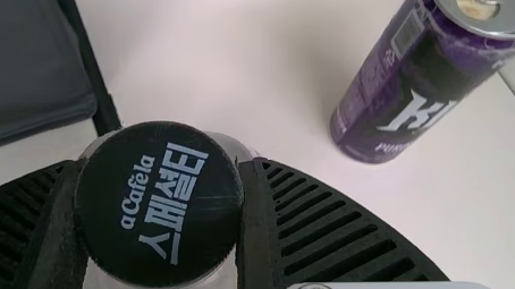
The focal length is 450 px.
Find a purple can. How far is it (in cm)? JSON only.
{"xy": [422, 69], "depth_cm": 22.2}
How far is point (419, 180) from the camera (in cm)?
32.3
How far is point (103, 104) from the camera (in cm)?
34.2
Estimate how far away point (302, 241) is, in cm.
8.6
